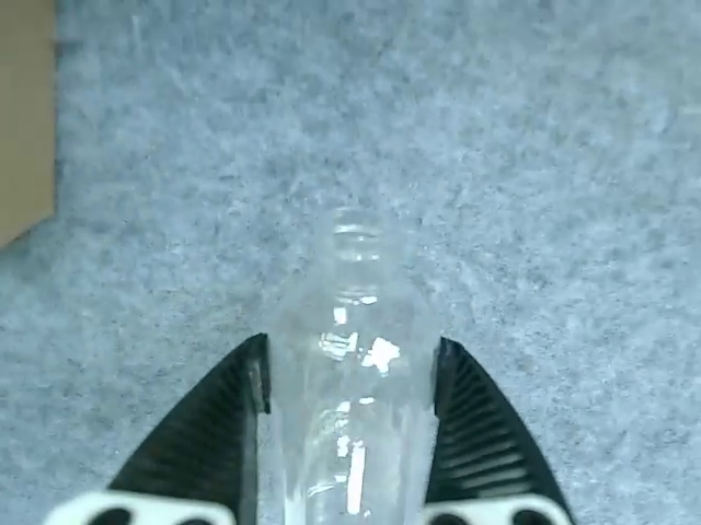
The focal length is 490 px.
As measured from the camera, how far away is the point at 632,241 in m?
0.167

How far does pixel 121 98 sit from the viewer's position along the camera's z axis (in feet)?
0.508

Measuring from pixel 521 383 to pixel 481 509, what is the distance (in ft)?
0.410

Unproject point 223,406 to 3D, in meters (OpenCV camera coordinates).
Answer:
(-0.028, 0.029, 0.100)

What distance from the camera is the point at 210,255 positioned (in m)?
0.175

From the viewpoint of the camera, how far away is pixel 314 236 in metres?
0.170

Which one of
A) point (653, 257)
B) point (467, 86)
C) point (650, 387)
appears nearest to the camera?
point (467, 86)

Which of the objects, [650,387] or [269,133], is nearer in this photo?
[269,133]

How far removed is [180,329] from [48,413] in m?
0.079

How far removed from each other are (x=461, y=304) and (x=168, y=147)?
0.114m

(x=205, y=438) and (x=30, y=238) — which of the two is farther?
(x=30, y=238)

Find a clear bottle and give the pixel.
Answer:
(353, 329)

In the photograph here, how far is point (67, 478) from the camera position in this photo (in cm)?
22.6

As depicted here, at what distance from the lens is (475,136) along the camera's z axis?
0.155 metres

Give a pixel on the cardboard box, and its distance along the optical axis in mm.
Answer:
[24, 121], 139 mm

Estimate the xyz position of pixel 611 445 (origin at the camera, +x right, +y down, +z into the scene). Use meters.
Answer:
(0.101, 0.074, 0.202)

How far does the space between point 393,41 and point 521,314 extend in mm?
103

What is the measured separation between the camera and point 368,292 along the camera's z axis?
0.166 meters

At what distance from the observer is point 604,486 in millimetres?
212
